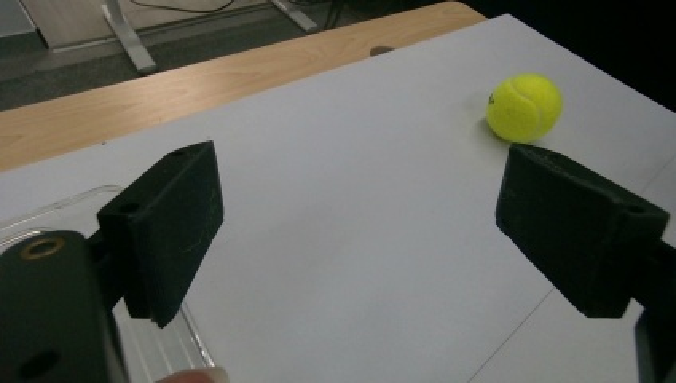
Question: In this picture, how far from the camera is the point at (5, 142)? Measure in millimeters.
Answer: 295

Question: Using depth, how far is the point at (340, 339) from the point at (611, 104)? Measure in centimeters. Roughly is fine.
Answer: 47

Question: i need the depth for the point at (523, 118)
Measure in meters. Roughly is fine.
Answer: 0.32

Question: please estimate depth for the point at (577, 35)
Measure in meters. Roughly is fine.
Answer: 1.02

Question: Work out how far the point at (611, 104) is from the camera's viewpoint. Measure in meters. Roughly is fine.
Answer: 0.44

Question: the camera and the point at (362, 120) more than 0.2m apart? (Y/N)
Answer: Y

